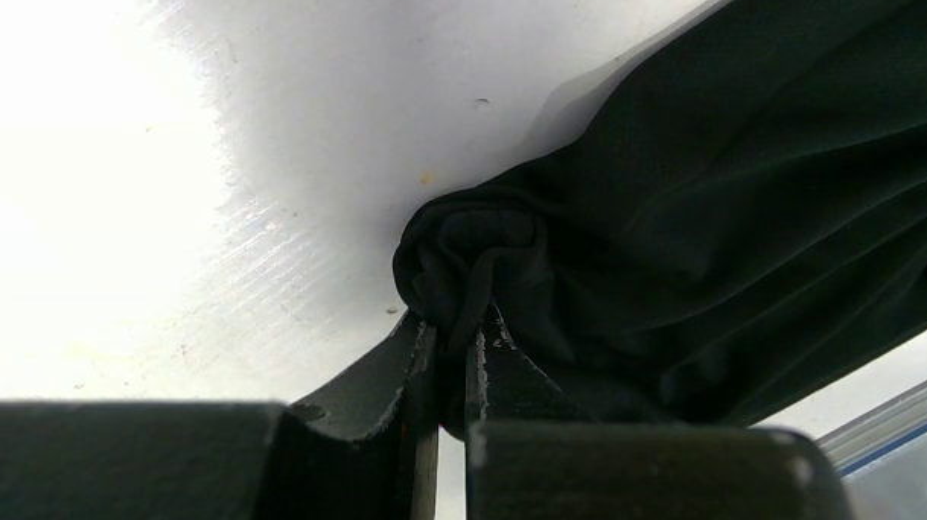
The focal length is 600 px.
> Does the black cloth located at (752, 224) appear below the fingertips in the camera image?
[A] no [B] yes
[A] no
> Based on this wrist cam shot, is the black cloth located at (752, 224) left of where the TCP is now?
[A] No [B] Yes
[A] No
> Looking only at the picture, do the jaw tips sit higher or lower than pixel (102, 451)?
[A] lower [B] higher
[B] higher
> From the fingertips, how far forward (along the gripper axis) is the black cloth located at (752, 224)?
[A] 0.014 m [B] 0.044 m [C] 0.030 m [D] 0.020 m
[C] 0.030 m
